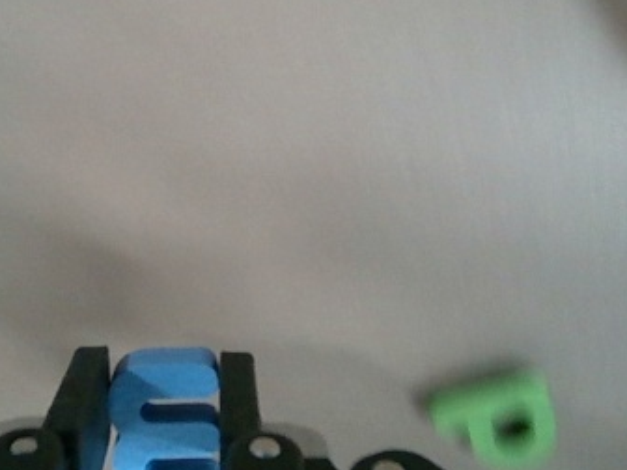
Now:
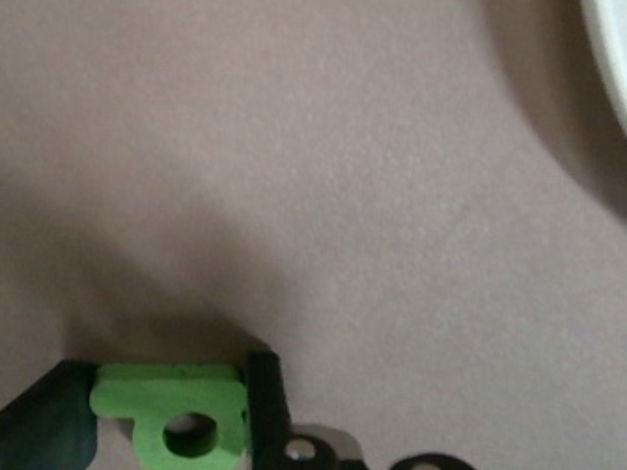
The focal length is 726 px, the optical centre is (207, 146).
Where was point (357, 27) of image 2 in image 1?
[535, 84]
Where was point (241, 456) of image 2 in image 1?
[552, 420]
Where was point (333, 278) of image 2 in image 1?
[577, 269]
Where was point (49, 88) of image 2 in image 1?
[331, 201]
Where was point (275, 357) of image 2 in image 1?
on the gripper
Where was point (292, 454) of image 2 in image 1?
on the gripper
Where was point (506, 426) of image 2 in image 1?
out of view
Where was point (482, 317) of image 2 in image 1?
out of view
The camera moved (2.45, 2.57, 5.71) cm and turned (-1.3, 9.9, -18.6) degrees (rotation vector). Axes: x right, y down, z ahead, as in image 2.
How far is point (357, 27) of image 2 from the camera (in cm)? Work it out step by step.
Match in image 1: (535, 84)
Lens distortion: small
With the camera's turn undone = (535, 84) rotated by (1.3, -9.9, 18.6) degrees = (401, 154)
Shift in y = 154 - 27 = 127 px
Pixels from centre = 154 - 146 = 8 px
Depth = (focal length × move down - pixels from centre × move ahead) / shift = (726 × 2.57 - 8 × 5.71) / 127 = (1865.82 - 45.68) / 127 = 1820.14 / 127 = 14.3 cm
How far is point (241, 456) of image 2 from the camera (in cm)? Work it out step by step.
Match in image 1: (552, 420)
Lens distortion: small
With the camera's turn undone = (552, 420) rotated by (1.3, -9.9, 18.6) degrees = (314, 458)
Shift in x = 314 - 241 = 73 px
Pixels from centre = 314 - 207 = 107 px
Depth = (focal length × move right - pixels from centre × move ahead) / shift = (726 × 2.45 - 107 × 5.71) / 73 = (1778.7 - 610.97) / 73 = 1167.73 / 73 = 16.0 cm
